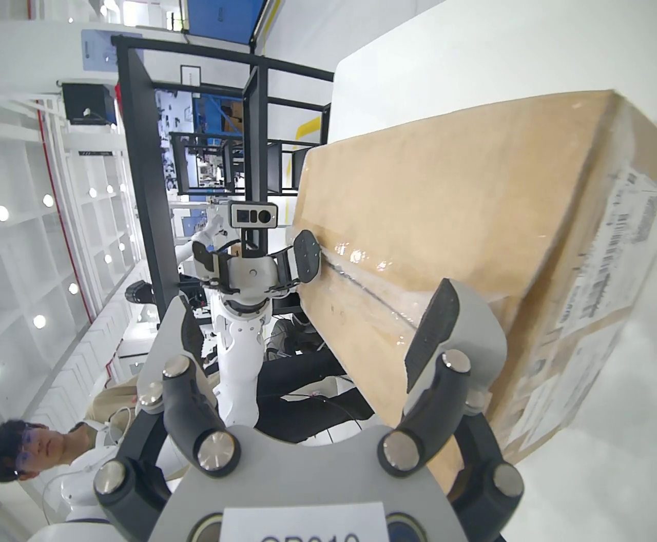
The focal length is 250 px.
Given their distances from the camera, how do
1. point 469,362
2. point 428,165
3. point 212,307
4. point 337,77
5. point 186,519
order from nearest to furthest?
point 186,519 < point 469,362 < point 428,165 < point 212,307 < point 337,77

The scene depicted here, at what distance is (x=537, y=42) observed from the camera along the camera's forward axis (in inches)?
8.06

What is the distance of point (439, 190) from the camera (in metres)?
0.140

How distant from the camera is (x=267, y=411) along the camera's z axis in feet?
2.801

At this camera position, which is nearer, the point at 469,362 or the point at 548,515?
the point at 469,362

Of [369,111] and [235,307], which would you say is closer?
[235,307]

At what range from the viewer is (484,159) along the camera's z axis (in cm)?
11.6

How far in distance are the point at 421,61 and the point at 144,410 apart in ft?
1.537

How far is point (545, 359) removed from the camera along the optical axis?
112 mm

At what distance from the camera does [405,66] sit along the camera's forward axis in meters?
0.371

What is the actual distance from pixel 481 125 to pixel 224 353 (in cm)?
44.9

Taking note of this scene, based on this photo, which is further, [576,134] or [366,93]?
[366,93]

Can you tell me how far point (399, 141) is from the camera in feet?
0.556

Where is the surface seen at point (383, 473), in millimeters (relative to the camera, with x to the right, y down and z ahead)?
(13, 44, 51)

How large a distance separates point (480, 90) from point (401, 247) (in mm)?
242

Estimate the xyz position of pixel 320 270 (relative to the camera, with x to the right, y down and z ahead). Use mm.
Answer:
(-5, 9, 281)

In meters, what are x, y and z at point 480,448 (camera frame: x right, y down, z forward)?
(0.042, 0.050, 0.064)

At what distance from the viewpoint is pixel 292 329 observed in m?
1.511

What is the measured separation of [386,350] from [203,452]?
156mm

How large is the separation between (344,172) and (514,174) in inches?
6.22

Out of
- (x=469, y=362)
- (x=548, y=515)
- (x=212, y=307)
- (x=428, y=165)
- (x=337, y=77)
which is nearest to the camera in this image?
(x=469, y=362)

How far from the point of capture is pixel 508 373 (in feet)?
0.348
